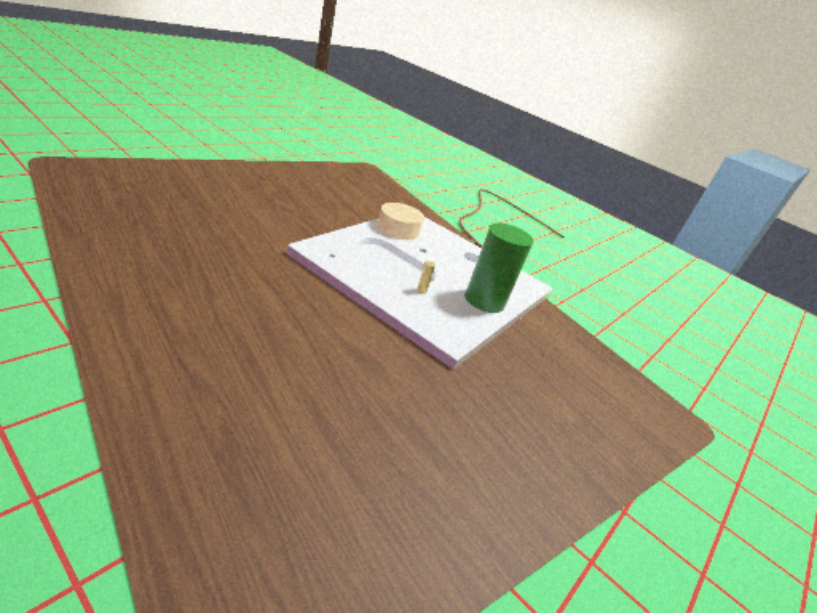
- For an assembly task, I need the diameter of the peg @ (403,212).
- 4.6 cm
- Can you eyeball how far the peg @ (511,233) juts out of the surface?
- 6.8 cm
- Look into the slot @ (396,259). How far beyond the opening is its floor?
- 0.7 cm
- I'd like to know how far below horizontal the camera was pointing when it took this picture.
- 33°
